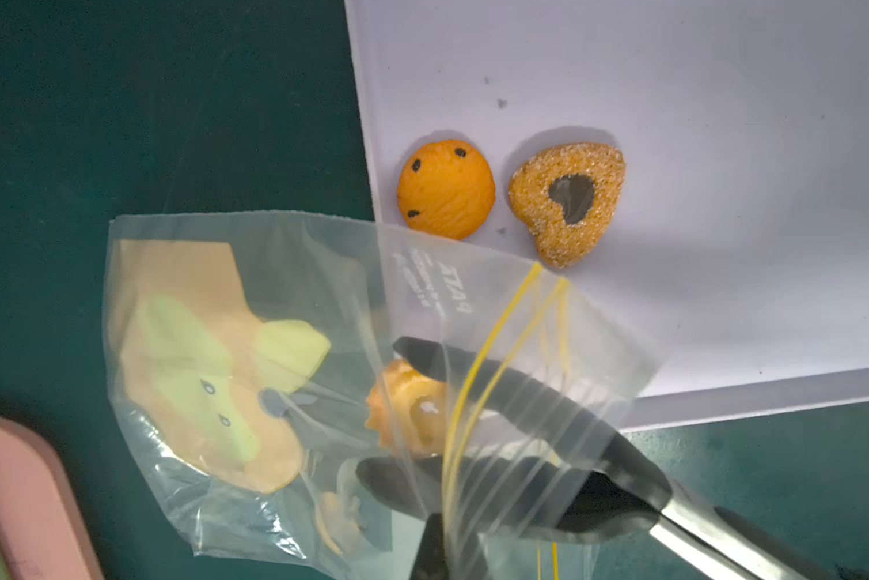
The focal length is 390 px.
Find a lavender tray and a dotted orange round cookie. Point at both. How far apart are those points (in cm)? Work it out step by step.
Lavender tray: pixel (737, 167), depth ≈ 18.0 cm
Dotted orange round cookie: pixel (445, 187), depth ≈ 16.7 cm
Difference in the image plane ≈ 13.7 cm
Depth difference = 18.0 - 16.7 = 1.3 cm
Distance = √(difference in the image plane² + depth difference²) = √(13.7² + 1.3²) = 13.8 cm
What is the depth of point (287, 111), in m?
0.165
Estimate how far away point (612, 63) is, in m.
0.166
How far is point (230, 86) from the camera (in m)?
0.162
